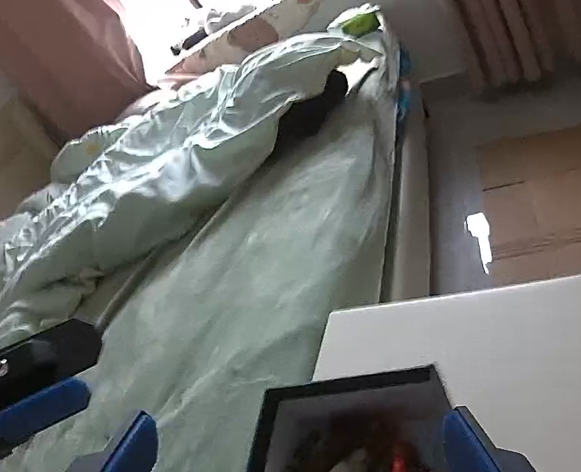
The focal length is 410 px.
Prompt: If I'm looking through this camera, how far away is the point at (475, 249)?
Response: 923 mm

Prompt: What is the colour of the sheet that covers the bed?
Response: The sheet is pale green.

Prompt: Find the depth of the spot at pixel (344, 403).
Response: 228 mm

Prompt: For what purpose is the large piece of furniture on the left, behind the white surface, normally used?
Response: It is normally used for sleeping or resting.

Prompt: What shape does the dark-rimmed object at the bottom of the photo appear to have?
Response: Rectangular, with angular corners

Prompt: Depth reading at the point at (26, 223)?
Response: 1184 mm

